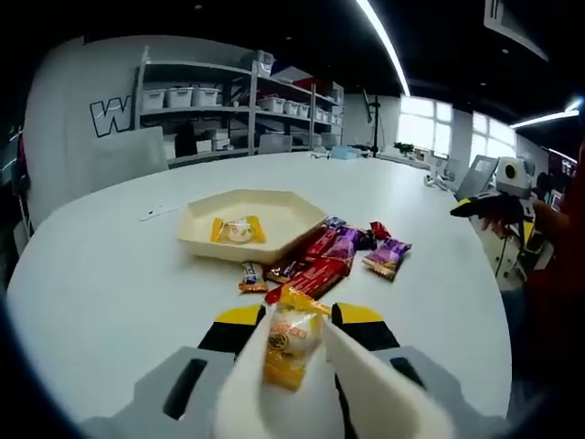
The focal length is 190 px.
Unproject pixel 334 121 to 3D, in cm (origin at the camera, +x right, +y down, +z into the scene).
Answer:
(85.4, -225.4, 392.8)

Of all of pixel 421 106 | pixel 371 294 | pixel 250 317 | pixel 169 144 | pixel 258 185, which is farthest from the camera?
pixel 421 106

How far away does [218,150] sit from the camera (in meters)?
2.164

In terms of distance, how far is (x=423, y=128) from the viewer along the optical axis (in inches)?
154.30

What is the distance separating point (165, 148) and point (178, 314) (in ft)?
7.421

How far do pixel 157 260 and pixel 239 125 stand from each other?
119.35 inches

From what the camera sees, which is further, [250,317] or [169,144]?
[169,144]

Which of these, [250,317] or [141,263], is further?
[141,263]

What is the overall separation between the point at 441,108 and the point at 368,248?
581.1 centimetres

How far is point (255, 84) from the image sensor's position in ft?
6.651

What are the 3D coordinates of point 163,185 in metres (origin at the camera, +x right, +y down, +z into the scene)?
(-0.441, -0.116, 0.522)

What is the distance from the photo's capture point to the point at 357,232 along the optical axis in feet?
0.809

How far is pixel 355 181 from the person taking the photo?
0.625 metres

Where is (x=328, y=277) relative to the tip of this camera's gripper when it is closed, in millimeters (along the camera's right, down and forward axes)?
(33, 3, 50)

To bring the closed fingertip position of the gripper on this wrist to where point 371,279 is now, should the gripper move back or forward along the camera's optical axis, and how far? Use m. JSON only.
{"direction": "forward", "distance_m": 0.066}

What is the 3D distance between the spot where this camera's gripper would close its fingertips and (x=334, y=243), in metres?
0.119

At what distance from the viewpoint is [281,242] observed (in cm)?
24.5

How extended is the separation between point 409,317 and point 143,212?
478 mm

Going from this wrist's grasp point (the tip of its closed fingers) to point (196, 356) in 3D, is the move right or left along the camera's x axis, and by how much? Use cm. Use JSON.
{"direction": "left", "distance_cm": 3.5}

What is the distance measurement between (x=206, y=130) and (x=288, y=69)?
228.3 centimetres

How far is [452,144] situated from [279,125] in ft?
14.684

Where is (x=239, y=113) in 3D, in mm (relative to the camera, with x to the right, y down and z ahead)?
(-827, -1532, 2393)

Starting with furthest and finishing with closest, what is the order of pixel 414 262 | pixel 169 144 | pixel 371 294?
1. pixel 169 144
2. pixel 414 262
3. pixel 371 294

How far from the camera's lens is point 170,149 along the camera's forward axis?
175.0cm

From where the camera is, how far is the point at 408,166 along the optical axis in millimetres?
1428

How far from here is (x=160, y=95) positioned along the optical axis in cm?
125.2

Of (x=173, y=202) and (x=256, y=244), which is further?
(x=173, y=202)
